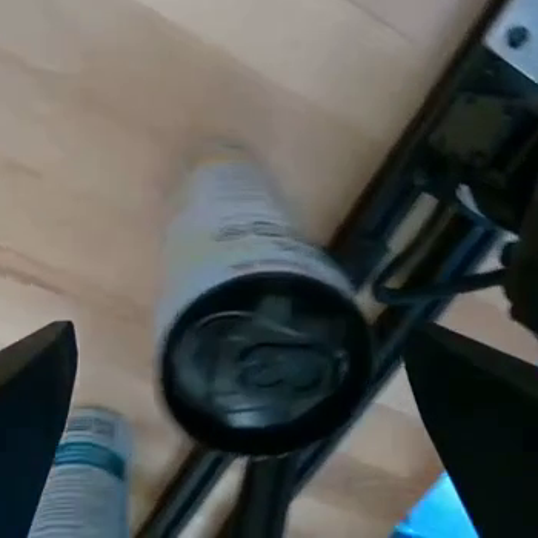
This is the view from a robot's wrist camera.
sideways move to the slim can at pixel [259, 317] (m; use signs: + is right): 0.003
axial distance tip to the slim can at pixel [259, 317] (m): 0.010
